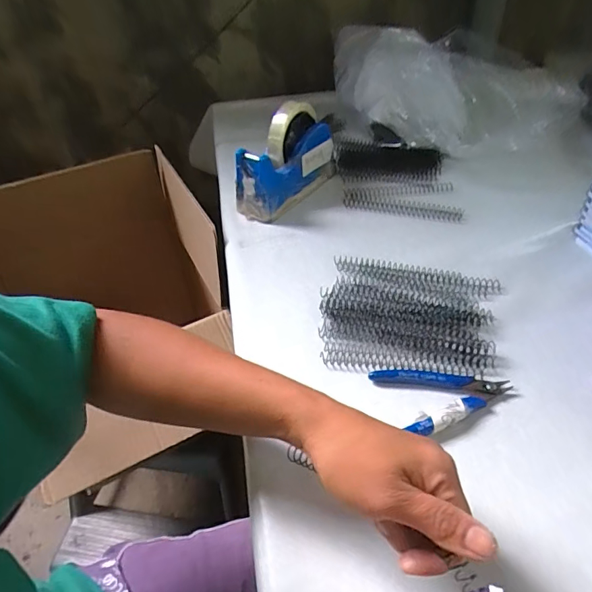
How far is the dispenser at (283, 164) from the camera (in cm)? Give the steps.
Edge pixels: (237, 209), (329, 124)
Actual size ≈ 17.1 cm
Size in the image = √((329 − 237)² + (209 − 124)²) = 125 px
Focal length ≈ 450 px
Depth = focal length × actual size / size in the image = 450 × 17.1 / 125 = 61.6 cm
